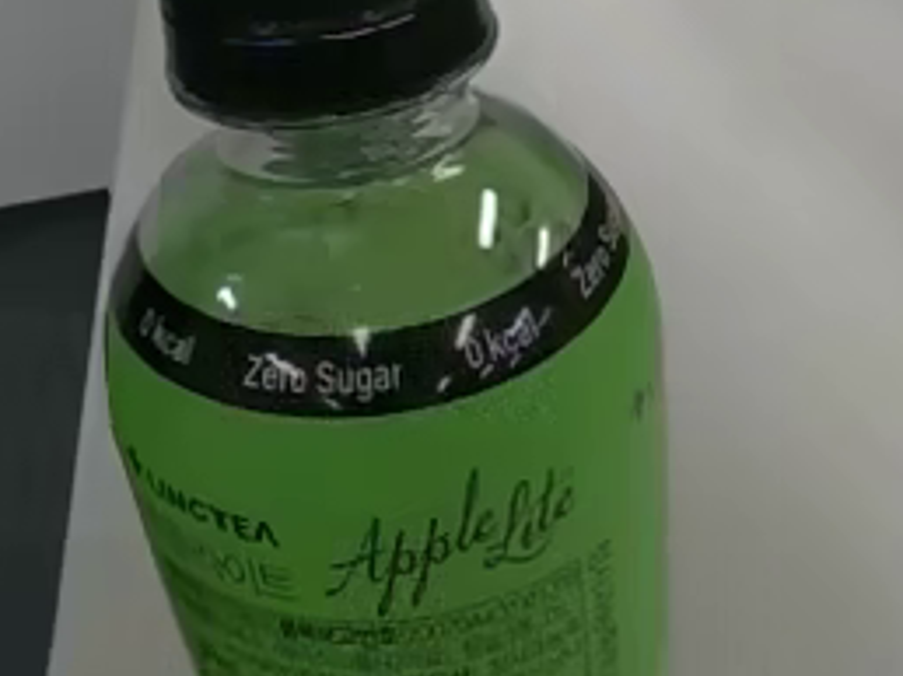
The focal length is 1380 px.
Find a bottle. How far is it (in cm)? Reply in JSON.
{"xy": [404, 523], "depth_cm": 13.2}
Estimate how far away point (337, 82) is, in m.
0.121
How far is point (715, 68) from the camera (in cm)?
52.4
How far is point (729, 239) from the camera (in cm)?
43.1
